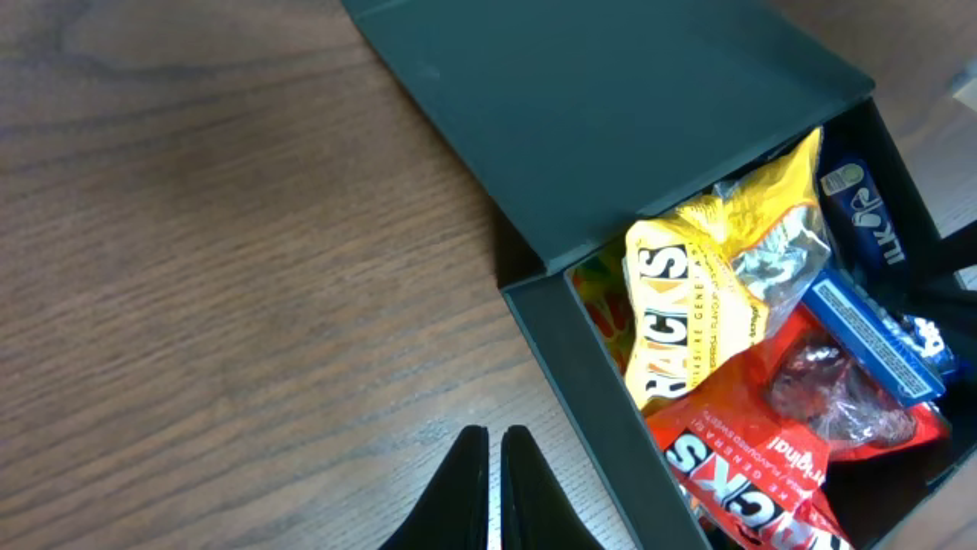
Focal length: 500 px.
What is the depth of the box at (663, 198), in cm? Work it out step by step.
True span ≈ 21.5 cm
Opposite edges: (502, 286), (873, 85)
Span in pixels = √((873 − 502)² + (286 − 85)²) = 422 px
Distance from the camera = focal length × true span ÷ span in pixels = 500 × 21.5 ÷ 422 = 25.5 cm
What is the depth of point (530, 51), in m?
0.251
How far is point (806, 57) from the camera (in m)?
0.260
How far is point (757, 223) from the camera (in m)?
0.241
